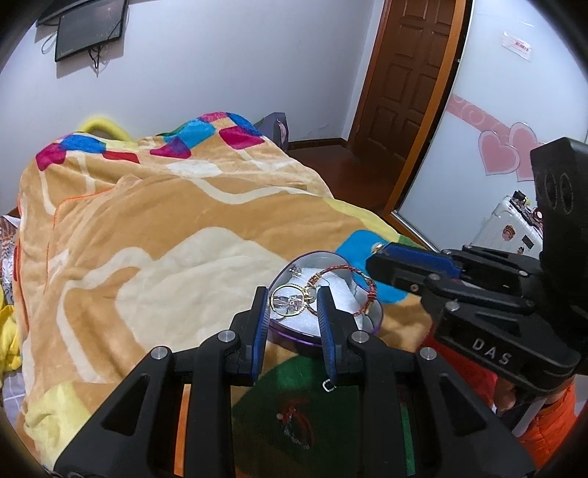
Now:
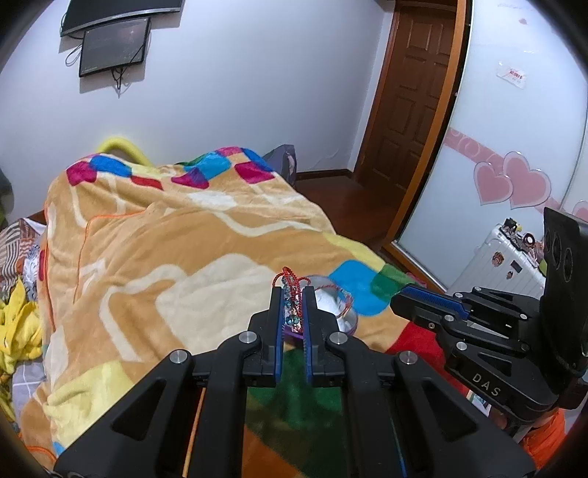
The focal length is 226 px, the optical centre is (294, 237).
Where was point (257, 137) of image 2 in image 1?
[246, 109]
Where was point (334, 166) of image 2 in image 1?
[327, 135]
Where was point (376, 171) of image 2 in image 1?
[372, 140]
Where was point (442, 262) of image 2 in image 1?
[445, 234]
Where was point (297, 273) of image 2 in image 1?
[294, 250]
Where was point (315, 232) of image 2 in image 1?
[314, 197]
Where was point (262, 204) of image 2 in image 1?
[251, 170]
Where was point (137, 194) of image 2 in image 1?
[109, 170]
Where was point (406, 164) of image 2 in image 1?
[403, 133]
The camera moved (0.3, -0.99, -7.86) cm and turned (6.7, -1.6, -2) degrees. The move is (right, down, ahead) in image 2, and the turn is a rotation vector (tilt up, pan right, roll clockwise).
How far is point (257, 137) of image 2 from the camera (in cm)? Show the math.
Same point in image 1: (246, 109)
Lens distortion: too large to triangulate
Depth ≈ 150.4 cm
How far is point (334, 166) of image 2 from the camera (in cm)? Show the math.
Same point in image 1: (327, 135)
Lens distortion: too large to triangulate
Depth ≈ 215.1 cm
